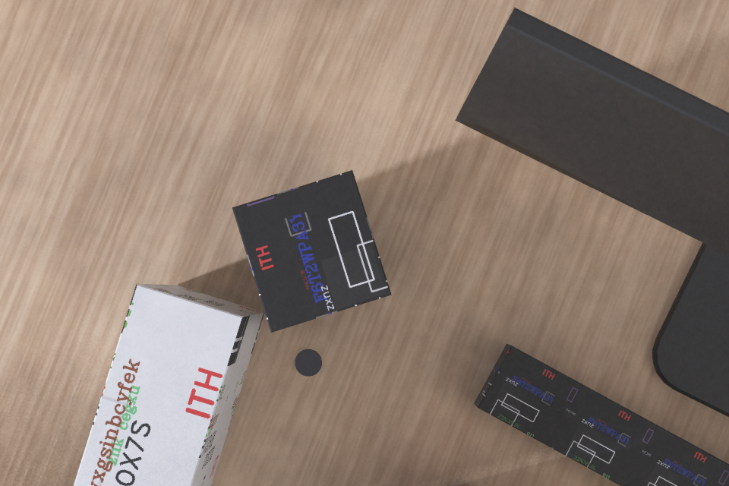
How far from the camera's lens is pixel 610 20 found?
1.158 metres

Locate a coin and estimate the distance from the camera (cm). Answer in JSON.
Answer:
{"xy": [308, 362], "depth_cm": 114.9}

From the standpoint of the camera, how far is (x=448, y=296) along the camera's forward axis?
1153 mm

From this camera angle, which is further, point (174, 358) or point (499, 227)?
point (499, 227)

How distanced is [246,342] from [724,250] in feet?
0.948

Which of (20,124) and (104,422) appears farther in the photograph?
(20,124)

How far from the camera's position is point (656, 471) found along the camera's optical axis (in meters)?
1.109

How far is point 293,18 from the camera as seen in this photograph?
45.58 inches

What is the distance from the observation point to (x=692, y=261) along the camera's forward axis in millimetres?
1153

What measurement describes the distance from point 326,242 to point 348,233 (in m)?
0.013

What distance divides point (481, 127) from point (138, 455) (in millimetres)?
266

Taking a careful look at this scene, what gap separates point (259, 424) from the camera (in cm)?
115.0

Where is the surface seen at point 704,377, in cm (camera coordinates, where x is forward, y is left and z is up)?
(114.1, -22.4, -8.9)

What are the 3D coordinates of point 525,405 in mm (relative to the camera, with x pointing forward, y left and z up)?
(1110, -103, -104)

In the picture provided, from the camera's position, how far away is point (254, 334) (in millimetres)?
1115

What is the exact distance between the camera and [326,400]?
1151 millimetres

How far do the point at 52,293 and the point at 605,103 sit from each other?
1.781 ft
